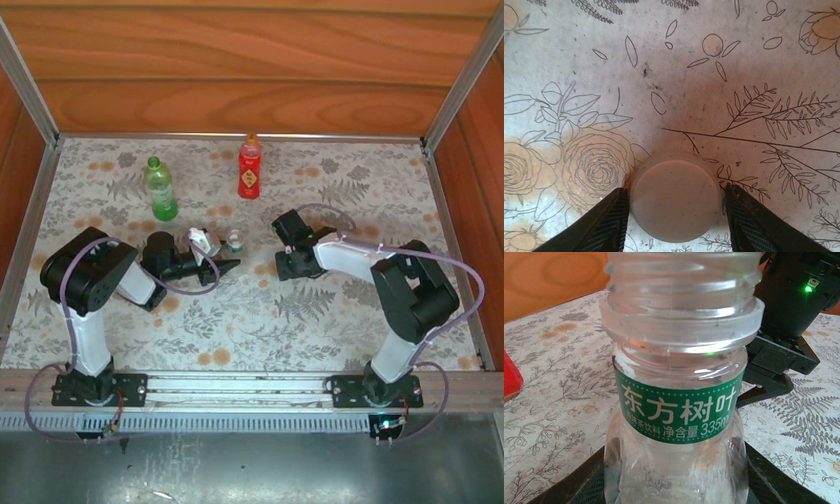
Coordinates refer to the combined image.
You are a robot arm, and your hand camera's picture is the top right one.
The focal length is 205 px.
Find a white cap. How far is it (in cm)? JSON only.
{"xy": [676, 202], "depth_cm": 8.6}
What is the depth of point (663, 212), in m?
0.09
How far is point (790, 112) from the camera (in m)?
0.09
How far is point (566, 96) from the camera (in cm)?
9.0
